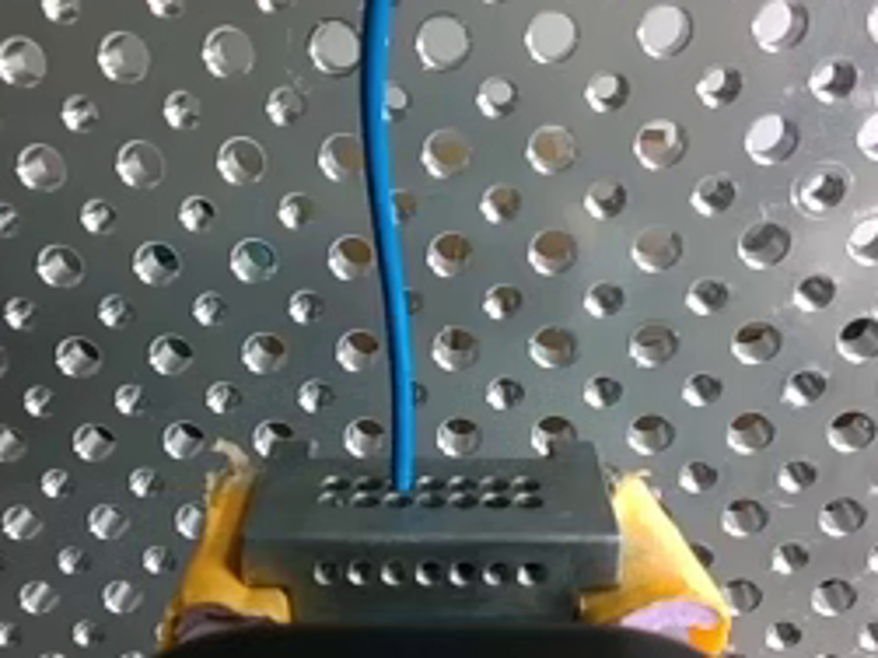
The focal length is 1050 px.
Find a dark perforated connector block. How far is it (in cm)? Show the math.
Pixel: (484, 544)
Edge pixels: (246, 532), (617, 532)
Apparent size = 617 - 246 = 371 px
Physical size: about 4.0 cm
Distance from the camera = focal length * physical size / apparent size = 1050 * 4.0 / 371 = 11.3 cm
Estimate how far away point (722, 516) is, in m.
0.227
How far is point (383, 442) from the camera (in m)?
0.229
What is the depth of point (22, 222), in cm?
21.3
